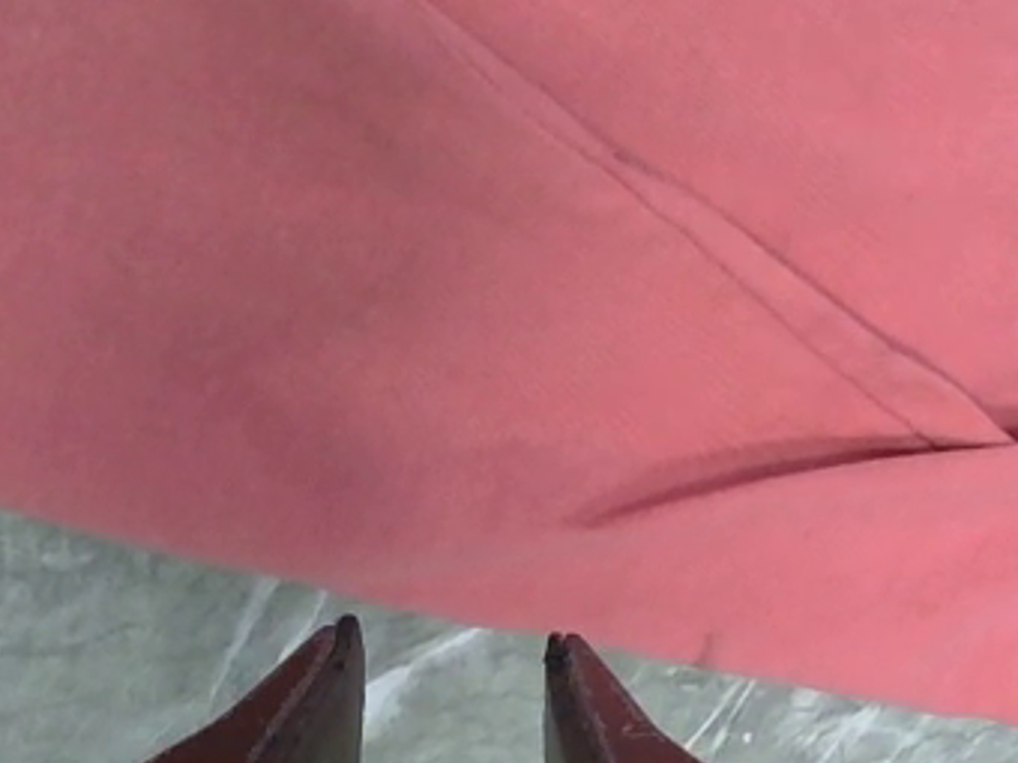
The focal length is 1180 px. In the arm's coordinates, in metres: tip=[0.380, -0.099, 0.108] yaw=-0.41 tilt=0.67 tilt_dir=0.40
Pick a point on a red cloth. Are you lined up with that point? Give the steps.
Red cloth: pixel (806, 237)
Where the gripper would land if it went straight down: (233, 428)
Error right in the image ≈ 0.137 m
Error up in the image ≈ 0.027 m
Image right, in the arm's axes = (cos(yaw), sin(yaw)) = (cos(-0.41), sin(-0.41)) = (0.917, -0.399)
Image up, in the arm's axes = (-sin(yaw), cos(yaw)) = (0.399, 0.917)
Move = error right * image right + error up * image up = 0.137 * (0.917, -0.399) + 0.027 * (0.399, 0.917) = (0.136, -0.030) m
New position = tip + move = (0.380, -0.099) + (0.136, -0.030) = (0.516, -0.129) m
Distance to move = sqrt(0.136^2 + (-0.030)^2) = 0.139 m
Lined up (within 0.02 m)? 0.139 >= 0.02, so no
